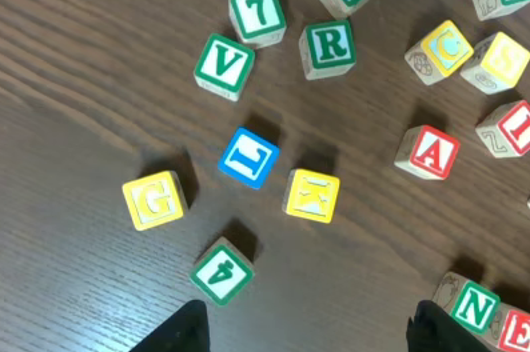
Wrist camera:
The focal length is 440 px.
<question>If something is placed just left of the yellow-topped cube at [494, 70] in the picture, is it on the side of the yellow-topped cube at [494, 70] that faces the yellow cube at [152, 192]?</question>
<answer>Yes.</answer>
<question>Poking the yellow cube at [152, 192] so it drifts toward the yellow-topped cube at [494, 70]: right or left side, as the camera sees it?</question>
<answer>Left.</answer>
